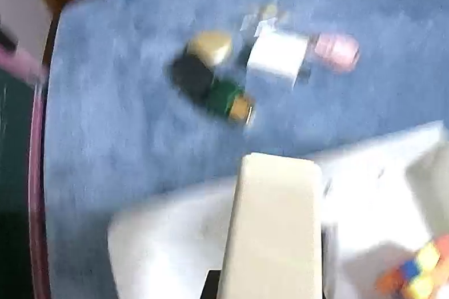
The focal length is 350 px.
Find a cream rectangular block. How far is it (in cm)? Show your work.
Position in the image: (273, 249)
Endpoints: (223, 256), (322, 262)
Span in the image = sqrt((322 - 223)^2 + (262 - 256)^2) = 99 px
Physical span ≈ 2.5 cm
Distance from the camera = focal length * physical span / span in the image = 350 * 2.5 / 99 = 8.8 cm
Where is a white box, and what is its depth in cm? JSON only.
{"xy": [276, 55], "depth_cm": 36.7}
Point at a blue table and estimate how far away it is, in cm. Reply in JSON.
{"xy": [123, 129], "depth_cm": 35.5}
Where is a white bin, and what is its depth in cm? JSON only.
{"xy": [144, 243], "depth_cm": 26.5}
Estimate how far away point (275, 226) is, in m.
0.09
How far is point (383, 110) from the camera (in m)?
0.38
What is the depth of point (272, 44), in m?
0.37
